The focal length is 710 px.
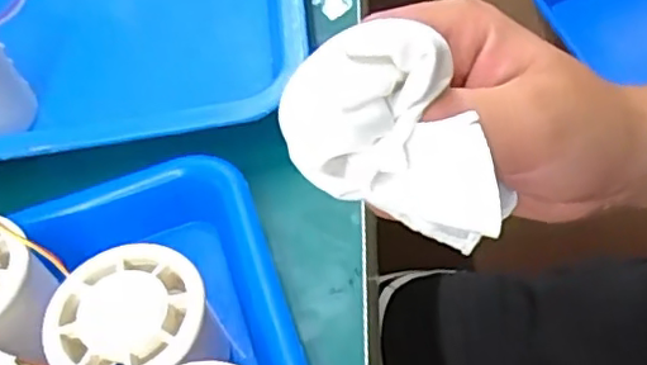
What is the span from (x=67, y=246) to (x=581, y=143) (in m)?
0.241

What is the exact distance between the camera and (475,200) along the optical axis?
20.8 centimetres

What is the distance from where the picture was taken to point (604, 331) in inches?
17.69

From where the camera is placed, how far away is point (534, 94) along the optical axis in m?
0.217

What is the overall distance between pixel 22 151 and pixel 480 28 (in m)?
0.237

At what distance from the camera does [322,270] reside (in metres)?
0.336

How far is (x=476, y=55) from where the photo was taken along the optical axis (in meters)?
0.230

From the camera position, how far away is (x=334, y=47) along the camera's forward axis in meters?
0.202

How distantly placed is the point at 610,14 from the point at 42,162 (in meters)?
0.721

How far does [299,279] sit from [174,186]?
0.074 metres

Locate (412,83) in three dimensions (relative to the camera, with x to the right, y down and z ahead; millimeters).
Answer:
(27, -29, 204)

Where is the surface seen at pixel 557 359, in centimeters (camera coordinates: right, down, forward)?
(15.7, 11.8, 45.8)

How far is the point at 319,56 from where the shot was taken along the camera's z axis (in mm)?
204

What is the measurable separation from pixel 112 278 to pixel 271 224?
0.095 meters

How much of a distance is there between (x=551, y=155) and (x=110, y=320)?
6.75 inches

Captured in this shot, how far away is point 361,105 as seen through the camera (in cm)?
19.8

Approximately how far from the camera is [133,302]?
28.1cm

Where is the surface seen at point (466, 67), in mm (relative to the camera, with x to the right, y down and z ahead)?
(48, -38, 231)
